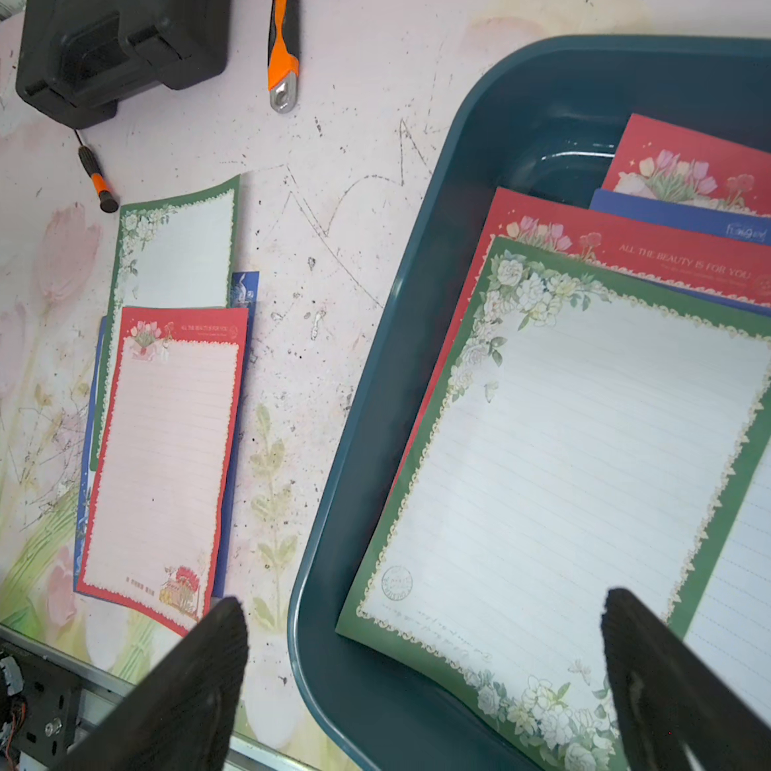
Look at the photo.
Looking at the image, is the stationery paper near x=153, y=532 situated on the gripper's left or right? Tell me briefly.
Looks like left.
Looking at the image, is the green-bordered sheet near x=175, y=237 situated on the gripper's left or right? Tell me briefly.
Looks like left.
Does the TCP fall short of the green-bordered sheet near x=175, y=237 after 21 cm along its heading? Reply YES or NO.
YES
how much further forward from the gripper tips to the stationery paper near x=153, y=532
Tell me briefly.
Around 22.0 cm forward.
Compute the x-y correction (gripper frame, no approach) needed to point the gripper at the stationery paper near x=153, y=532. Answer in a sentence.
You'd move 23.2 cm left and 20.4 cm down.
